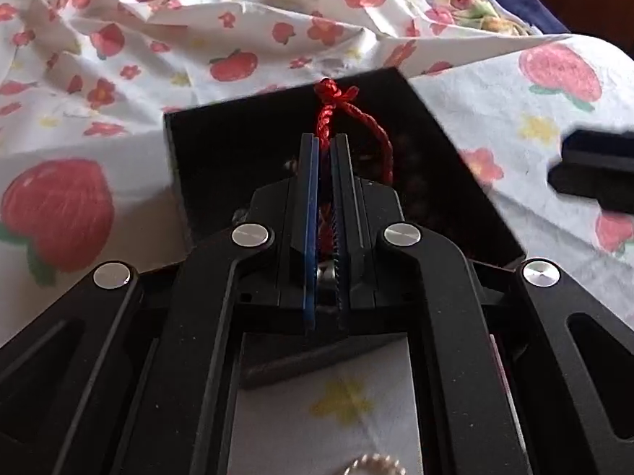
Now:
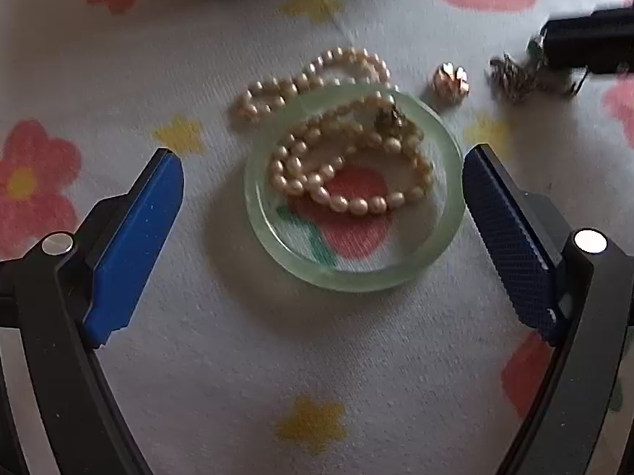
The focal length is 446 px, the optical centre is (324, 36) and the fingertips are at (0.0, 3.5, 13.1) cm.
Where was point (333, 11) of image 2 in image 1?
[360, 411]
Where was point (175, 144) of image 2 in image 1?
out of view
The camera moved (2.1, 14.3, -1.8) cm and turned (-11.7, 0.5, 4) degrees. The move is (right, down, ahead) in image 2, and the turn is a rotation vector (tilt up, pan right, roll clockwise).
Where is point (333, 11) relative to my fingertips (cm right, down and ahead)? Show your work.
In image 1: (360, 411)
Lens distortion: too large to triangulate
Estimated depth ≈ 19.3 cm
Right of the camera = (x - centre x) * depth / focal length = (333 - 324) * 19.3 / 446 = 0.4 cm
Down from the camera = (y - centre y) * depth / focal length = (11 - 36) * 19.3 / 446 = -1.1 cm
Offset = (right, down, depth) - fingertips = (0.4, -1.1, 19.3) - (0.0, 3.5, 13.1) = (0.4, -4.6, 6.2) cm
Between the fingers? no
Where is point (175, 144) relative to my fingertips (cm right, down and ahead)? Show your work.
In image 1: out of view, so can't triangulate
Estimated depth ≈ 14.9 cm
Right of the camera ≈ -5.3 cm
Down from the camera ≈ 3.8 cm
Offset = (right, down, depth) - fingertips = (-5.3, 3.8, 14.9) - (0.0, 3.5, 13.1) = (-5.3, 0.3, 1.8) cm
Between the fingers? no
